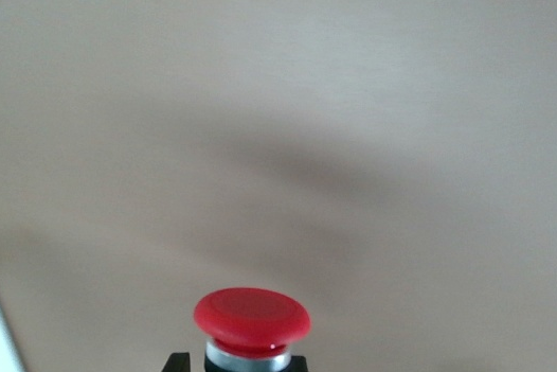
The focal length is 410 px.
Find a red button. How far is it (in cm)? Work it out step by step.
Position in the image: (251, 323)
Opposite edges: (196, 323), (309, 323)
Apparent span = 309 - 196 = 113 px
Actual span ~ 3.9 cm
Depth = focal length * actual span / apparent span = 410 * 3.9 / 113 = 14.2 cm
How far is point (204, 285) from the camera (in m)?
0.434
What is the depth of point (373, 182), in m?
0.379
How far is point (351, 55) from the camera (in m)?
0.350
